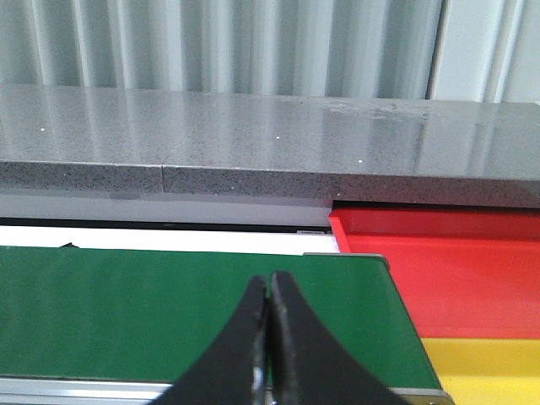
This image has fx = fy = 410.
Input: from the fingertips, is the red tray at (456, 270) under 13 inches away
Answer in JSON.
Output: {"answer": false}
